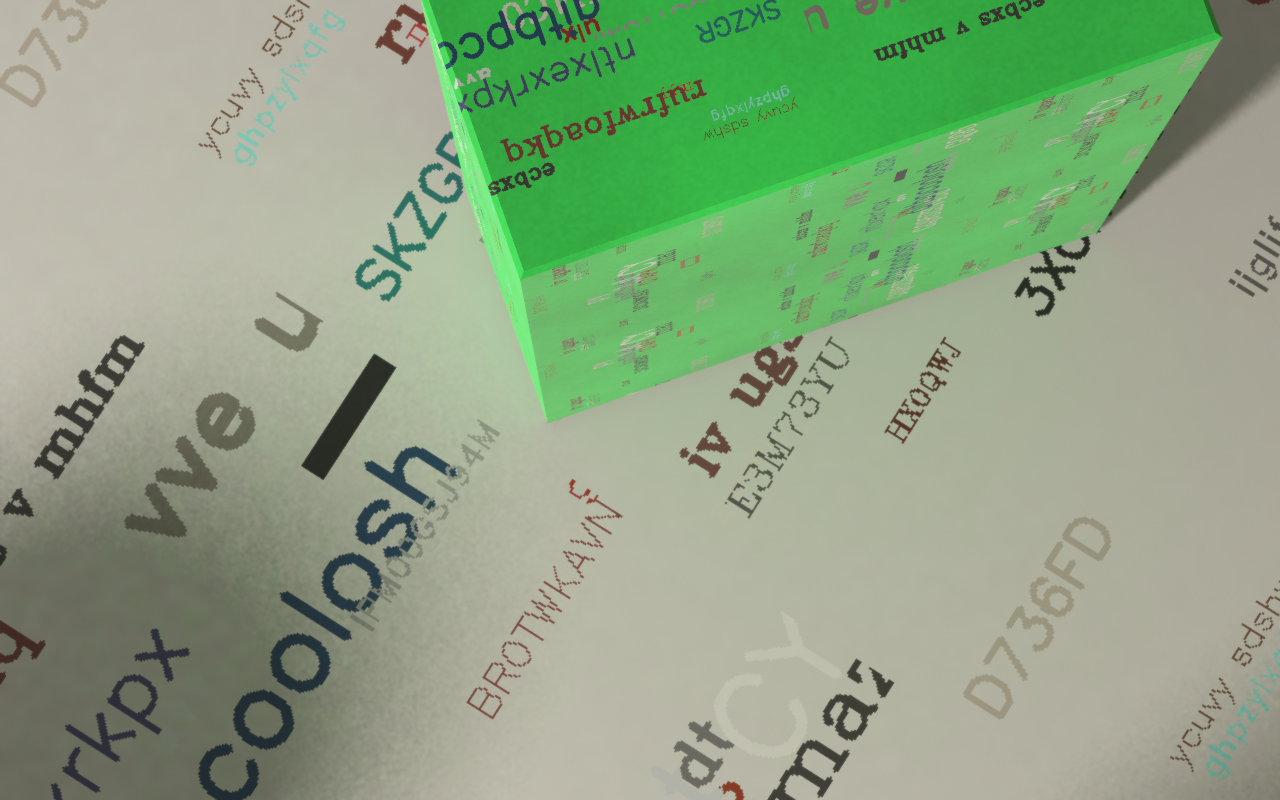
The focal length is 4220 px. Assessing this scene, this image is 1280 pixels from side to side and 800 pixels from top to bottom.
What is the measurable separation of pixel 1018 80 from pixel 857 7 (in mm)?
22

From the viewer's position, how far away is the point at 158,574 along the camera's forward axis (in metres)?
0.68

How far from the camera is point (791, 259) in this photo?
0.59m

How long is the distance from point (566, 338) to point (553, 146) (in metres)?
0.07

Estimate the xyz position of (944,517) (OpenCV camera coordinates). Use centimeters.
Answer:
(4.9, 1.9, 67.8)

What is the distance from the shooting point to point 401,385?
0.68 m

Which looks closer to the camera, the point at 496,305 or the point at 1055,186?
the point at 1055,186

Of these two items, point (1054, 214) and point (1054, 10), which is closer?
point (1054, 10)

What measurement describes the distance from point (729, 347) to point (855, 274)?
0.127 feet

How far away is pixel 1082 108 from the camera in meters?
0.55

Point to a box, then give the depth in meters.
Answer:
[783,159], 0.531 meters

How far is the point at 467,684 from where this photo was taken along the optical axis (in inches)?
26.58

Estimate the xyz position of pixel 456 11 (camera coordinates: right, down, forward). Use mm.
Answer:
(-23, -49, 534)

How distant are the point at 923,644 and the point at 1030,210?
0.08 meters

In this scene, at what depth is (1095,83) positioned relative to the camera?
0.54 meters

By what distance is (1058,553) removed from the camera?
2.223 feet

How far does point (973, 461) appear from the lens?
67.9 centimetres

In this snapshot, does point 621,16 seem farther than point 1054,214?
No
